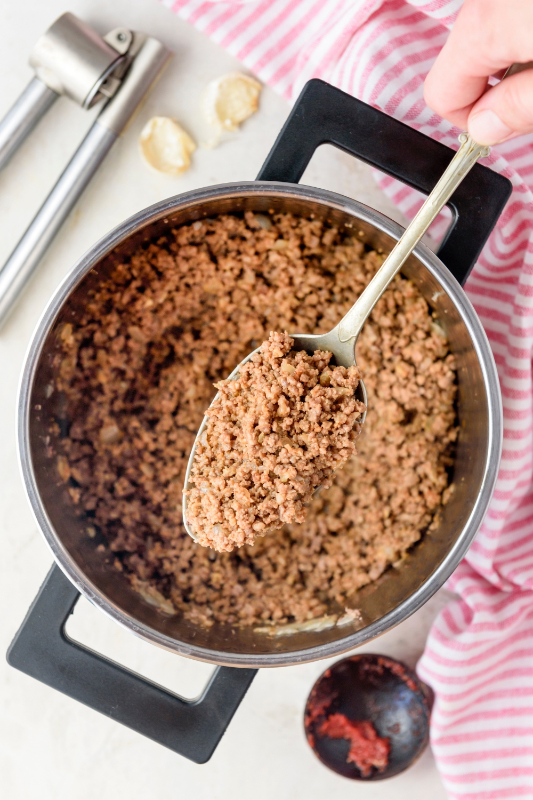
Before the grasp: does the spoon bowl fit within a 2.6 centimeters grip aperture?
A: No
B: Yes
A
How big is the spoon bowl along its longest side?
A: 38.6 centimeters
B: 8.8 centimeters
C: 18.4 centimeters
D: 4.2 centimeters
B
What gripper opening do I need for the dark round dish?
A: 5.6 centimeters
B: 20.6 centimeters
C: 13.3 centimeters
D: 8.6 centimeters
A
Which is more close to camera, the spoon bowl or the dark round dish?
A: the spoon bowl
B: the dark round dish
A
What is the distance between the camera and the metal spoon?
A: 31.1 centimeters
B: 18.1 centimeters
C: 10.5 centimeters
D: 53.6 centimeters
A
